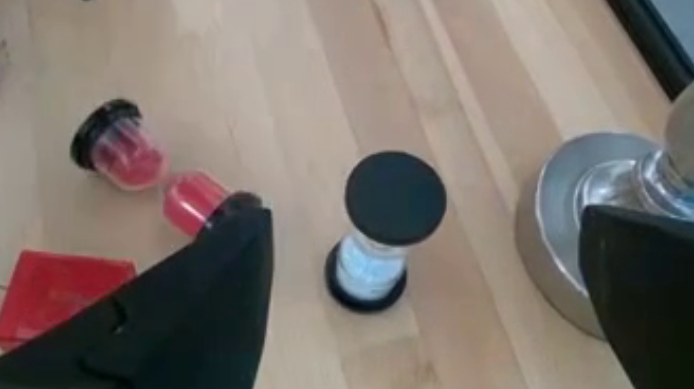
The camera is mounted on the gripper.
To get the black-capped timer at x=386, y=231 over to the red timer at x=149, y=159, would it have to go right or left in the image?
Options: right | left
left
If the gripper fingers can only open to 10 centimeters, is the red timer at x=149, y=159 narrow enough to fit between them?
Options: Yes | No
Yes
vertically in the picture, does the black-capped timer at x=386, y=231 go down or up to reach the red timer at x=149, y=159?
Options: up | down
up
